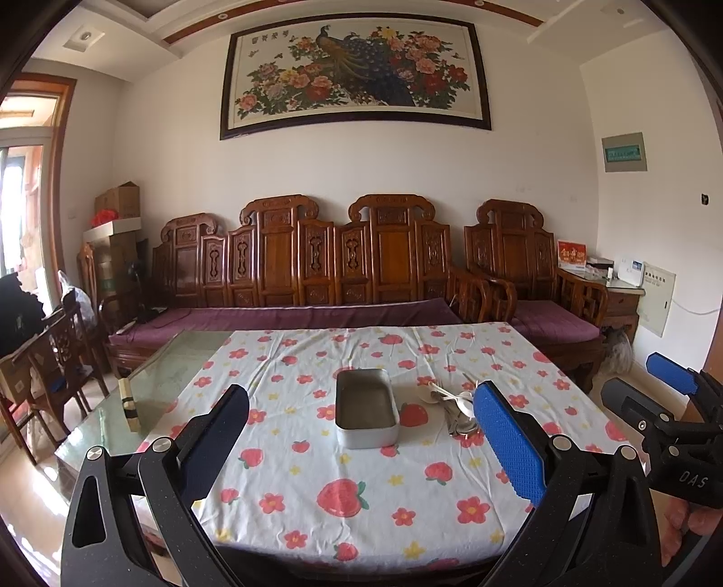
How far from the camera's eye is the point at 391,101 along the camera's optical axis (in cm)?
138.7

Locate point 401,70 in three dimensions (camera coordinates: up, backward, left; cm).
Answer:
(154.0, -130.0, -26.5)

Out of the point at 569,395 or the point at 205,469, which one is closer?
the point at 205,469

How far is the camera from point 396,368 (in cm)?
75.8

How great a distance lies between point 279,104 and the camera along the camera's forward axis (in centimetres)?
139.1

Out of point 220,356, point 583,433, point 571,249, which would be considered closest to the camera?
point 583,433

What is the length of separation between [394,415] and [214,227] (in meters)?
1.698

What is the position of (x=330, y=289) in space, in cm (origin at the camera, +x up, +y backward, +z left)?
(10.5, -164.3, 18.1)

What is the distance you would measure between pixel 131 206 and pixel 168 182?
1.232 ft

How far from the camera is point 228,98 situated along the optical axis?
4.428 feet

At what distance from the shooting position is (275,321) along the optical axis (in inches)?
55.25

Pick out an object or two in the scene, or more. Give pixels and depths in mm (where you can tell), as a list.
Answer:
- bare glass tabletop (166, 375)
- carved wooden sofa (316, 270): 1641 mm
- small wooden block (129, 406)
- flowered cloth (316, 487): 392 mm
- empty grey metal tin (367, 408): 597 mm
- wooden chair (59, 361)

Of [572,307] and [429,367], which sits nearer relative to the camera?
[429,367]

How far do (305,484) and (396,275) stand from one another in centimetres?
136.1

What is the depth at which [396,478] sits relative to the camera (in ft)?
1.342

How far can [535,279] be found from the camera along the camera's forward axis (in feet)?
5.216

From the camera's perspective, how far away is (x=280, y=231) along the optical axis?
1621 mm

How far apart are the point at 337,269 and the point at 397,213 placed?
1.629 feet
